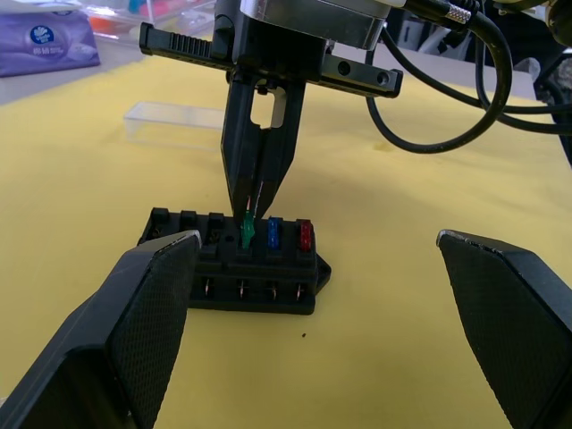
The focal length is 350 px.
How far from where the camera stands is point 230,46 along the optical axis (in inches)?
6.00

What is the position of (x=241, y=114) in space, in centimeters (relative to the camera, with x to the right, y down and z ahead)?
(-2.1, -4.5, 16.0)

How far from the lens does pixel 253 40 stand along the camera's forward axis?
0.14 meters

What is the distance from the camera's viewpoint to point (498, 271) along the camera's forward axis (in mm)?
75

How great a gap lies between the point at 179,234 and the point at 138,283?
1.12 inches

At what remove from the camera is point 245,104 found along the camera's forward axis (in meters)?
0.16

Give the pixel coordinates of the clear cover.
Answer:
(173, 114)

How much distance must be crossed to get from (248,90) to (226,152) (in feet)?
0.10

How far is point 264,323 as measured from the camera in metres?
0.18

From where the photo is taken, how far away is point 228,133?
16.4cm

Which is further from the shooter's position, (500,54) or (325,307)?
(325,307)

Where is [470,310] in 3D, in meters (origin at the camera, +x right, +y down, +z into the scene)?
(0.045, 0.024, 0.086)

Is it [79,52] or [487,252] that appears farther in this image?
[79,52]

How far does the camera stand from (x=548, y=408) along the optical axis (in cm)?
6.2

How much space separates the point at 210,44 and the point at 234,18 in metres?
0.02

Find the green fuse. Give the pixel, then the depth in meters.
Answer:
(247,233), 0.179 meters

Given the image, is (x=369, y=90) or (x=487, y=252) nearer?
(x=487, y=252)

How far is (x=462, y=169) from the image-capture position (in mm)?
316
